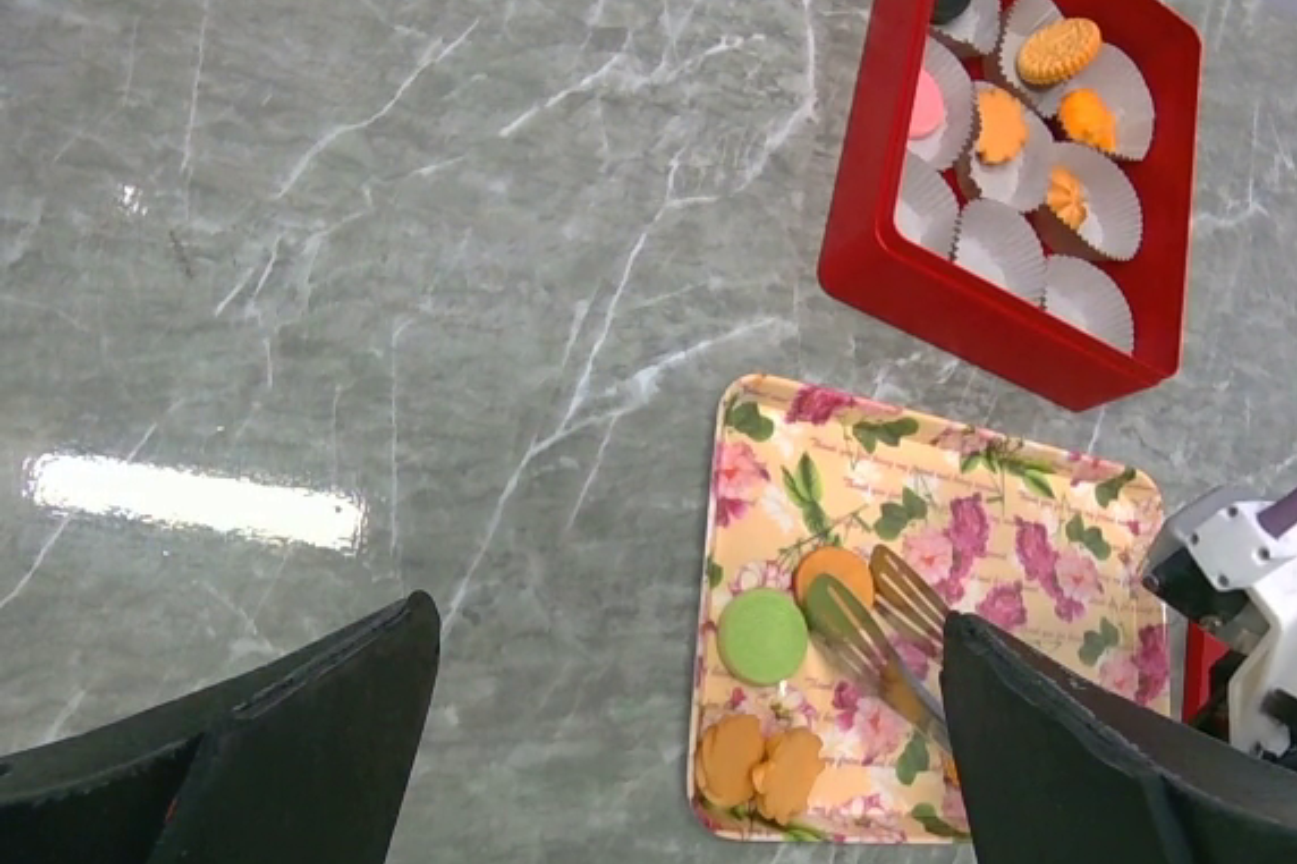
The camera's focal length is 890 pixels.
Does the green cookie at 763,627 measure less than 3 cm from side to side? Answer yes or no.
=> No
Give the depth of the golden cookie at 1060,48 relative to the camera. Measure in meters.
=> 0.532
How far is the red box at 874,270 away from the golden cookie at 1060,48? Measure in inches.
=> 9.0
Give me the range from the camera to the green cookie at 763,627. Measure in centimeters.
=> 41.0
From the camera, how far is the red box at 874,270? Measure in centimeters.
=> 43.7
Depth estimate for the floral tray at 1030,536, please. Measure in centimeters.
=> 49.7
